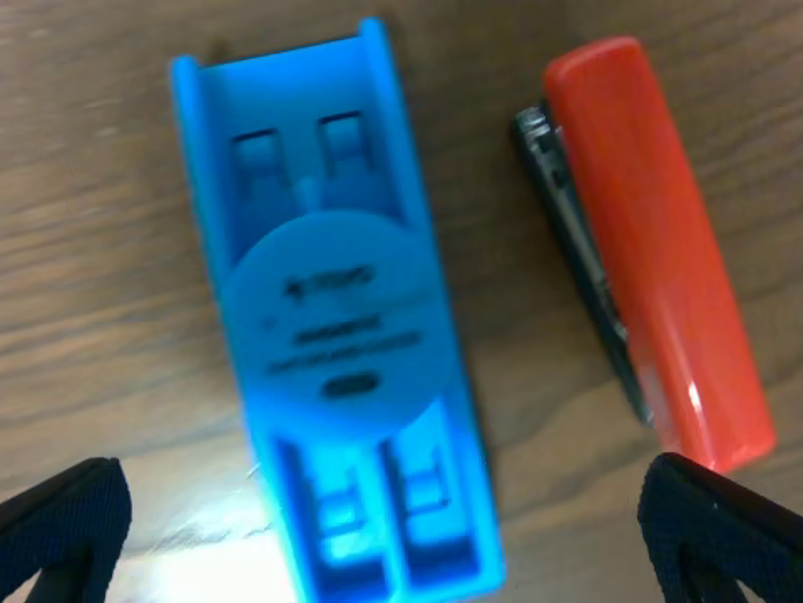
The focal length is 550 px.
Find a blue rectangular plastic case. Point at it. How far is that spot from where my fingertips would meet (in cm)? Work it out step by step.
Where the fingertips would meet: at (378, 499), depth ≈ 9.5 cm
Blue rectangular plastic case: at (335, 335), depth ≈ 12.2 cm
Ahead = object depth − fingertip depth = 12.2 − 9.5 = 2.7 cm
Right of the fingertips ≈ -1.0 cm
Down from the fingertips ≈ -2.7 cm
Distance = √(ahead² + right² + down²) = √(2.7² + (-1.0)² + (-2.7)²) = 3.9 cm
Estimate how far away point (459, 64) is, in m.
0.151
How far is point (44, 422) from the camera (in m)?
0.148
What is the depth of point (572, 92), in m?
0.116
